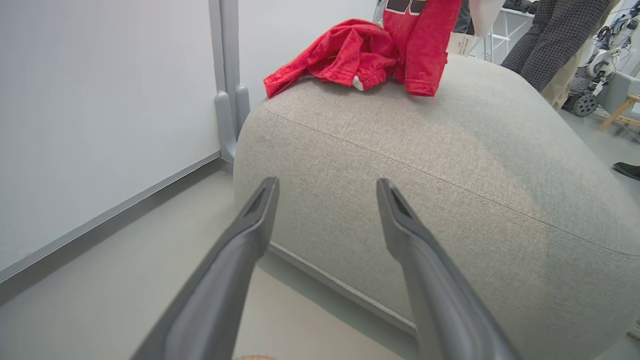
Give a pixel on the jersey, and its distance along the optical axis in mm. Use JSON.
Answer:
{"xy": [420, 50], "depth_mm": 323}

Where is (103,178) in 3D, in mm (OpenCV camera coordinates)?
(-392, 13, 420)

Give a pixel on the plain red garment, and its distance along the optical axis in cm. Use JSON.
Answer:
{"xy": [345, 55], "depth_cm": 33.1}

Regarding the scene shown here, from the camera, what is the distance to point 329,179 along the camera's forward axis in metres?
0.301

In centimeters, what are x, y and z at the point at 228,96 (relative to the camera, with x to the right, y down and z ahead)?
(-22.9, -18.4, 59.7)

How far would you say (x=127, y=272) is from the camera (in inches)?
17.10

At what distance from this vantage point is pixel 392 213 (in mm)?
87

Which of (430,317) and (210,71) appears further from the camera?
(210,71)

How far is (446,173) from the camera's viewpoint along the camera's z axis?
0.876ft

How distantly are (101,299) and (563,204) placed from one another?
670 millimetres

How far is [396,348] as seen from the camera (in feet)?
1.344

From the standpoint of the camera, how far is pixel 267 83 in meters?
0.364

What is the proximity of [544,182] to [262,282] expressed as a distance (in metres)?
0.461

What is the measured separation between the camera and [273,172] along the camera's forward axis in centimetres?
33.6

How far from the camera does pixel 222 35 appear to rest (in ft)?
1.767

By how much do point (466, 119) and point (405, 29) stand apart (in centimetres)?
14.8

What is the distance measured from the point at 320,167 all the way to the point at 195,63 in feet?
1.291

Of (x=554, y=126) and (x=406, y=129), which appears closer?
(x=406, y=129)
